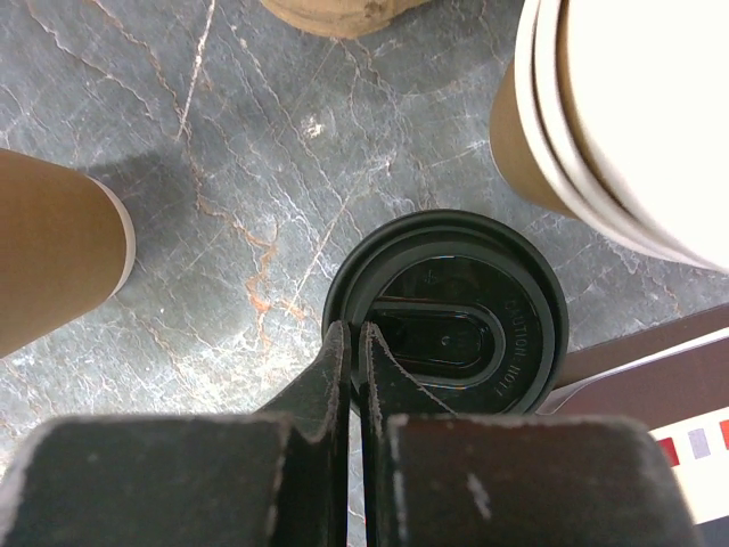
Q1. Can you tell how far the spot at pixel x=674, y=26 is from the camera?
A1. I'd say 0.070 m.

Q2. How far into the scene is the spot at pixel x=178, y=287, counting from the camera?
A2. 0.201 m from the camera.

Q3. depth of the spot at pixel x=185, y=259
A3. 0.199 m from the camera.

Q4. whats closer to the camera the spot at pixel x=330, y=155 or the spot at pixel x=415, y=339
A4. Should be the spot at pixel x=415, y=339.

